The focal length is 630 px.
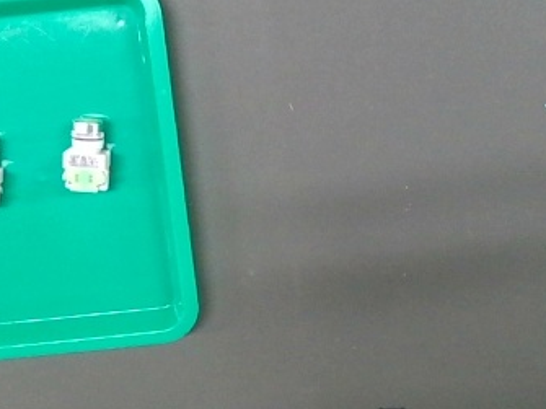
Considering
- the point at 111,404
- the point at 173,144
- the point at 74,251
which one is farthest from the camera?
the point at 111,404

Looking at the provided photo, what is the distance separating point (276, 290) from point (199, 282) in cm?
7.5

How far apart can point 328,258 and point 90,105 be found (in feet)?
0.862

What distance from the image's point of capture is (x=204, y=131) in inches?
22.47

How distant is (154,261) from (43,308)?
0.395ft

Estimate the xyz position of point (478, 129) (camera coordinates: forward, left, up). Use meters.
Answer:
(0.589, -0.187, 0.068)

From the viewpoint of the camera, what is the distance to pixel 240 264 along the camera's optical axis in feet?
1.985

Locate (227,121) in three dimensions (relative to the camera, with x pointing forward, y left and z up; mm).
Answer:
(570, 42, 75)

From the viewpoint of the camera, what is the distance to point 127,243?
23.25 inches

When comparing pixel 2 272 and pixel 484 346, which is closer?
pixel 2 272

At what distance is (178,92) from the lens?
1.838 ft

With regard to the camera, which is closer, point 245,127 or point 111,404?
point 245,127

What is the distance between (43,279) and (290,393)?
0.893 ft

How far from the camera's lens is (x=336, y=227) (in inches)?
23.73

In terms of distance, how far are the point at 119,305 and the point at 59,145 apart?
6.44 inches

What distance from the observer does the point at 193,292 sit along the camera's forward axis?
578 mm

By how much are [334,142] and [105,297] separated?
264 mm

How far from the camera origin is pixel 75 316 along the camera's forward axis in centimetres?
60.5

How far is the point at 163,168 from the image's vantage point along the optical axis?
0.548m

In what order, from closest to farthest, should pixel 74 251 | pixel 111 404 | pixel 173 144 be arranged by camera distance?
pixel 173 144 → pixel 74 251 → pixel 111 404

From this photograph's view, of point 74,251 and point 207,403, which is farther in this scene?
point 207,403

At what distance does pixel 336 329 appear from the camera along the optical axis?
0.630 metres

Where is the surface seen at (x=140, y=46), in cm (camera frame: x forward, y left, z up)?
(54.7, 11.6, 13.8)
